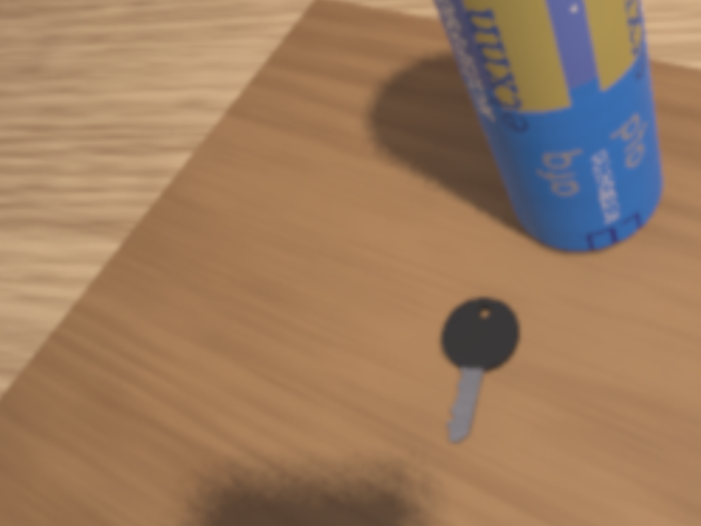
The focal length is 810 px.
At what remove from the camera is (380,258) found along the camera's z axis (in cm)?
30.0

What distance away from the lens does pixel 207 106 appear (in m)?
0.385

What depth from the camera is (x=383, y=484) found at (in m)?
0.253

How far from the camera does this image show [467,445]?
0.816 feet

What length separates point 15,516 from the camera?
0.995 feet

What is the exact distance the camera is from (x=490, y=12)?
18.4 centimetres

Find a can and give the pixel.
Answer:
(544, 4)

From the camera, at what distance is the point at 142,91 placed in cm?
40.9

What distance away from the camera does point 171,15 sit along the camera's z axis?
435 millimetres

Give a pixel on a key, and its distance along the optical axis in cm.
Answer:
[476, 352], 26.0 cm
